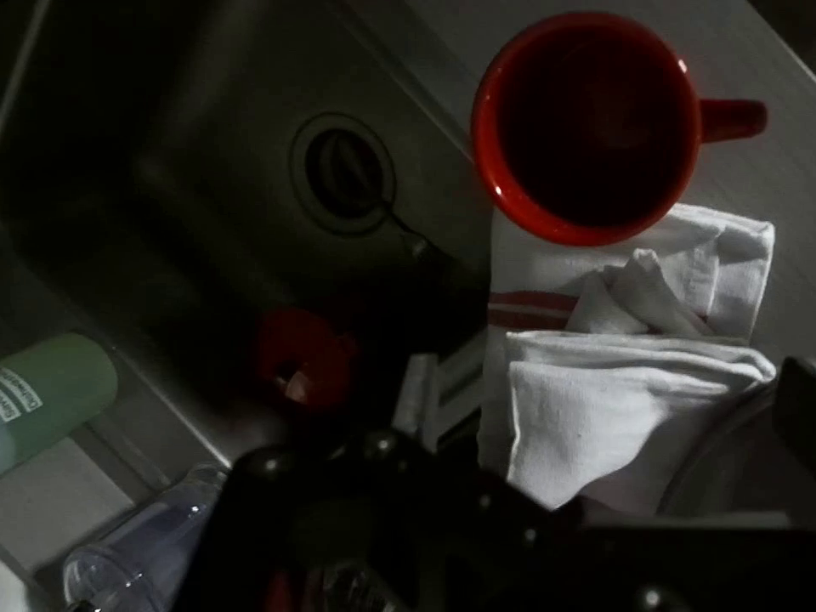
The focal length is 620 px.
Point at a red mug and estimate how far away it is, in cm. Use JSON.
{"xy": [593, 121], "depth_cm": 28.5}
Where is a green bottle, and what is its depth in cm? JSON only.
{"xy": [15, 406], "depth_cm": 47.6}
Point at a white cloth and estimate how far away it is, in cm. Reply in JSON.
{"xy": [673, 283], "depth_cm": 33.2}
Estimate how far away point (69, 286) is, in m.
0.55
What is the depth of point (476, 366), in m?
0.41
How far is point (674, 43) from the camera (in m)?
0.29
